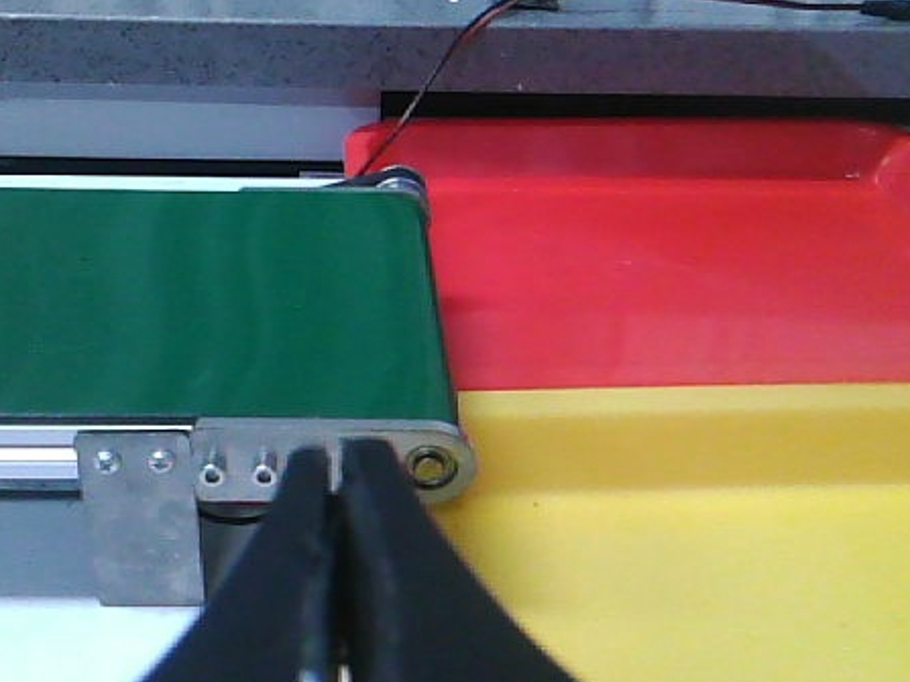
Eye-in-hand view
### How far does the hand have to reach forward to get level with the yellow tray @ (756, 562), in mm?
177

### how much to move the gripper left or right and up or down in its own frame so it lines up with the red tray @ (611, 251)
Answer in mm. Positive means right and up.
139, -112

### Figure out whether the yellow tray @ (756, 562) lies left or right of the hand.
right

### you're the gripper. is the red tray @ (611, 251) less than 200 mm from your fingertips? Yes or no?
no

